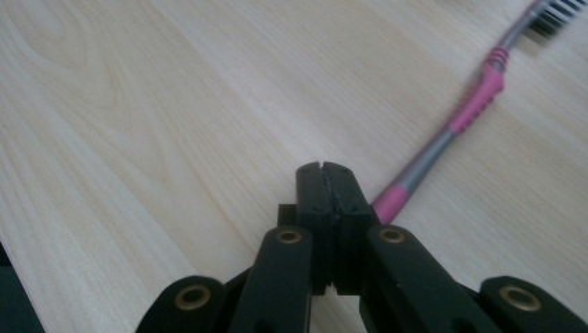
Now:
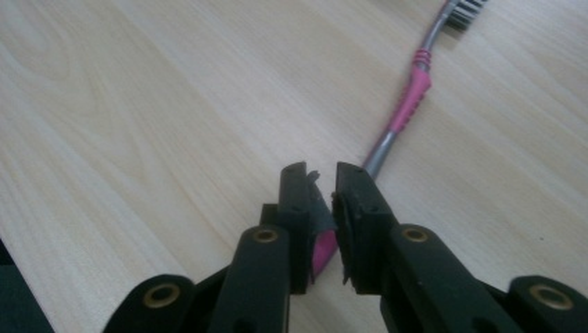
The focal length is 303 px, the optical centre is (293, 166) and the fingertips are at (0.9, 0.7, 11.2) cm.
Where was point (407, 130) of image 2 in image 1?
[468, 133]
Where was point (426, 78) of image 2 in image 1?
[499, 80]
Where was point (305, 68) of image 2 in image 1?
[353, 63]
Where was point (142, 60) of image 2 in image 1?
[167, 49]
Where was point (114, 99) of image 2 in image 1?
[135, 91]
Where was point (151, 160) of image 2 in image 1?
[175, 160]
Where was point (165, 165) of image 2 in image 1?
[191, 167]
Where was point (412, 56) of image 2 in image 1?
[485, 55]
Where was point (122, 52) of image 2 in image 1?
[145, 39]
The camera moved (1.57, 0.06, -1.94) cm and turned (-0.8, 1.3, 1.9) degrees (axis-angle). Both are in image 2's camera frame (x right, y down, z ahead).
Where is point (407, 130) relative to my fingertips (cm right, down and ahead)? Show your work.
Same point in image 1: (468, 133)
Lens distortion: small
Corrected for the turn = (468, 133) rotated by (0.8, -1.3, -1.9) degrees = (458, 124)
Shift in x = 458 - 407 = 51 px
Pixels from centre = 458 - 293 = 165 px
Depth = (focal length * move right - pixels from centre * move ahead) / shift = (303 * 1.57 - 165 * (-1.94)) / 51 = (475.71 - (-320.1)) / 51 = 795.81 / 51 = 15.6 cm
Right of the camera = (x - centre x) * depth / focal length = (407 - 293) * 15.6 / 303 = 5.9 cm
Down from the camera = (y - centre y) * depth / focal length = (130 - 166) * 15.6 / 303 = -1.9 cm
From the fingertips = (right, down, depth) - fingertips = (5.9, -1.9, 15.6) - (0.9, 0.7, 11.2) = (5.0, -2.6, 4.4) cm
Between the fingers? no
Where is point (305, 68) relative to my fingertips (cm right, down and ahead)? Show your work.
Same point in image 1: (353, 63)
Lens distortion: small
Corrected for the turn = (353, 63) rotated by (0.8, -1.3, -1.9) degrees = (343, 57)
Shift in x = 343 - 305 = 38 px
Pixels from centre = 343 - 293 = 50 px
Depth = (focal length * move right - pixels from centre * move ahead) / shift = (303 * 1.57 - 50 * (-1.94)) / 38 = (475.71 - (-97)) / 38 = 572.71 / 38 = 15.1 cm
Right of the camera = (x - centre x) * depth / focal length = (305 - 293) * 15.1 / 303 = 0.6 cm
Down from the camera = (y - centre y) * depth / focal length = (68 - 166) * 15.1 / 303 = -4.9 cm
From the fingertips = (right, down, depth) - fingertips = (0.6, -4.9, 15.1) - (0.9, 0.7, 11.2) = (-0.3, -5.6, 3.9) cm
Between the fingers? no
